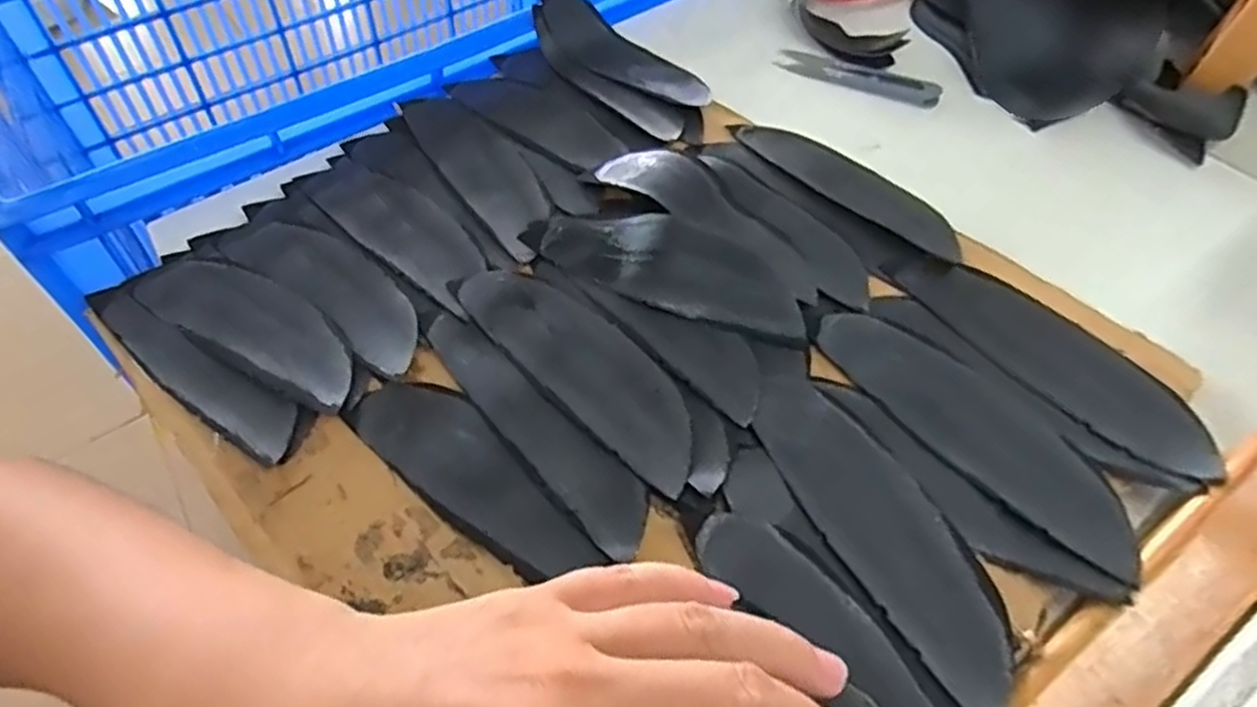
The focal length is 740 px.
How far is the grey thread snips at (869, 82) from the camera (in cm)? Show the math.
Edge pixels: (780, 56), (939, 98)
True size: about 10.9 cm
Size in pixels = sqrt((939 - 780)^2 + (98 - 56)^2) = 164 px
Distance = focal length * true size / size in pixels = 740 * 10.9 / 164 = 49.2 cm
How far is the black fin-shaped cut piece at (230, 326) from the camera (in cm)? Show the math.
Edge pixels: (147, 274), (349, 394)
True size: about 11.7 cm
Size in pixels = sqrt((349 - 147)^2 + (394 - 274)^2) = 235 px
Distance = focal length * true size / size in pixels = 740 * 11.7 / 235 = 36.8 cm
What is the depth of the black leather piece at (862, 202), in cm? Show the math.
Edge pixels: (740, 126), (960, 247)
True size: about 14.4 cm
Size in pixels = sqrt((960 - 740)^2 + (247 - 126)^2) = 251 px
Distance = focal length * true size / size in pixels = 740 * 14.4 / 251 = 42.5 cm
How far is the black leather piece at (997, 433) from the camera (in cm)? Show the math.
Edge pixels: (824, 315), (1137, 548)
True size: about 16.6 cm
Size in pixels = sqrt((1137 - 824)^2 + (548 - 315)^2) = 390 px
Distance = focal length * true size / size in pixels = 740 * 16.6 / 390 = 31.5 cm
